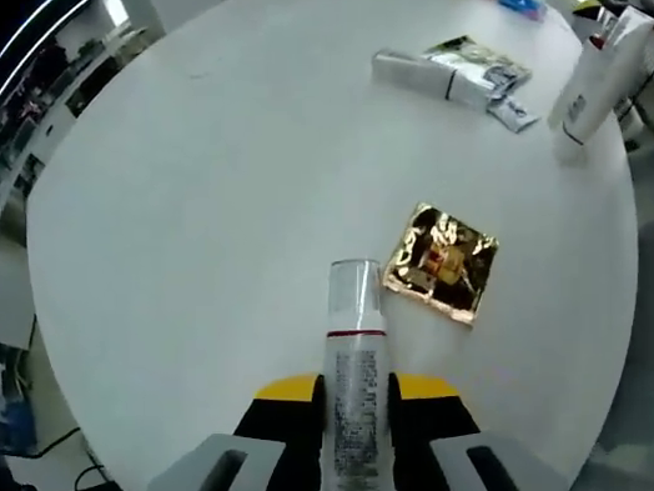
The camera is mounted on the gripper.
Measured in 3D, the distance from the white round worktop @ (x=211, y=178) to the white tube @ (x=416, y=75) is 212 mm.
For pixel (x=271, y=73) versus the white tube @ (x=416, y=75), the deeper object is pixel (x=271, y=73).
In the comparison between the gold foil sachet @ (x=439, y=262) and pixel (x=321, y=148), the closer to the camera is the gold foil sachet @ (x=439, y=262).
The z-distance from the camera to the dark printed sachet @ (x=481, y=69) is 231 mm.
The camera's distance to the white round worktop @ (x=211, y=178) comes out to 210 mm.
